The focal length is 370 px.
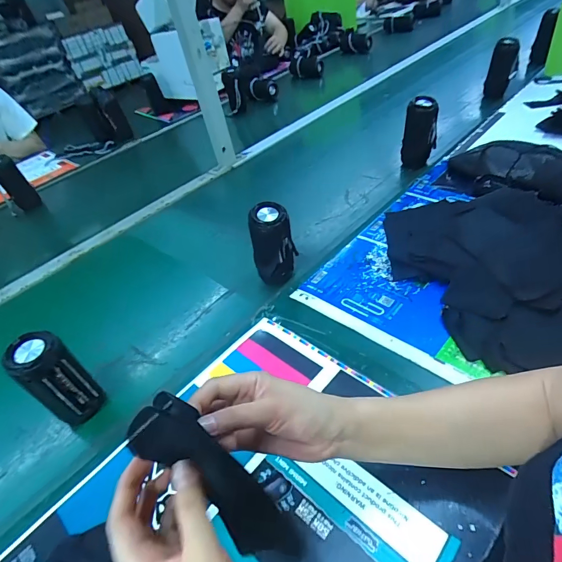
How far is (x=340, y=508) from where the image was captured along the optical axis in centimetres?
37.8

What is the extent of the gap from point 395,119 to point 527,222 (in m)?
0.554

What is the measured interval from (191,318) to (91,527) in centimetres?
31.1

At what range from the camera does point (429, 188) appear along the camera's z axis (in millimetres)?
770

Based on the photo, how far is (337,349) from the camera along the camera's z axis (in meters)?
0.519

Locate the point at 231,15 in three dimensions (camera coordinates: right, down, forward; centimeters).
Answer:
(-19.5, -106.0, 147.2)

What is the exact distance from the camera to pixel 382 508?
0.370 metres

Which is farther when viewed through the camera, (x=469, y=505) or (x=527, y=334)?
(x=527, y=334)

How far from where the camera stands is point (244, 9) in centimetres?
144.9

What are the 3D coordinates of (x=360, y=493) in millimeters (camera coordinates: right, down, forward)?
(83, 221, 384)

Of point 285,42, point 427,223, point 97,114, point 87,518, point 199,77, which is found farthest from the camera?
point 285,42

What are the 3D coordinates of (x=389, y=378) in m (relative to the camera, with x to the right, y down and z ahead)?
(0.139, 0.125, 0.475)

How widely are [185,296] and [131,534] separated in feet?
1.460

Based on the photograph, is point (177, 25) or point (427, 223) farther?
point (177, 25)

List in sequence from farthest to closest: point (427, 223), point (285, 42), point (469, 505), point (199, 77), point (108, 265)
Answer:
point (285, 42) > point (199, 77) > point (108, 265) > point (427, 223) > point (469, 505)

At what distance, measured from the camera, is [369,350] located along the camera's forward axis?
0.509 m

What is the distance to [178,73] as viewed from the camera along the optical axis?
131.0cm

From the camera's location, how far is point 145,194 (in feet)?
4.473

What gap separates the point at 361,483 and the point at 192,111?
1348 millimetres

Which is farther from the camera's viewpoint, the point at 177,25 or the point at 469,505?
the point at 177,25

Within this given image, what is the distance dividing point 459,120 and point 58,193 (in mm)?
1141

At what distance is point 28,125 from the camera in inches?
50.55

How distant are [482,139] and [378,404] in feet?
2.627
